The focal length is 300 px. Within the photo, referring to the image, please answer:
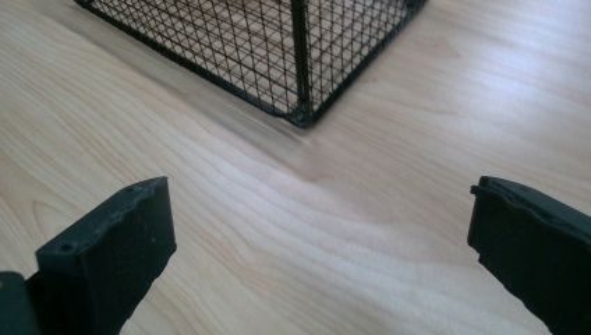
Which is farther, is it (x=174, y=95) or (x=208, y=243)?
(x=174, y=95)

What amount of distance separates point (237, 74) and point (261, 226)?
0.13 meters

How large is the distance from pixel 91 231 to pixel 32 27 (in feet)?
1.23

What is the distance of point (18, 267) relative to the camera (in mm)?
182

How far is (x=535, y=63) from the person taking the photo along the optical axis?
24.0 centimetres

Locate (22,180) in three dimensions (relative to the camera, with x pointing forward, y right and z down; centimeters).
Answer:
(21.5, -19.4, 1.0)

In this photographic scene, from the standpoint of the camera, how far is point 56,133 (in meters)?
0.24

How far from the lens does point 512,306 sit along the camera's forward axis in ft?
0.51

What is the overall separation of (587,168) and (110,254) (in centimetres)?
25.9

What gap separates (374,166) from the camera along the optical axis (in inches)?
7.94

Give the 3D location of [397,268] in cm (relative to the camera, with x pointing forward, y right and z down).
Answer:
(16.8, 5.7, 5.6)

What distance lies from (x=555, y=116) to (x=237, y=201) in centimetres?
22.9

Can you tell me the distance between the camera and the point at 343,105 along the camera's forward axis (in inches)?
9.10

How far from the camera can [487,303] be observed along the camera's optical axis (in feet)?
0.51

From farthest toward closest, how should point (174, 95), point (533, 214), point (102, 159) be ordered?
1. point (174, 95)
2. point (102, 159)
3. point (533, 214)

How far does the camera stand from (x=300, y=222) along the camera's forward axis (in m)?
0.18

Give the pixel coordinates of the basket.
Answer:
(300, 116)

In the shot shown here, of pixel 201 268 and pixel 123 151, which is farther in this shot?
pixel 123 151
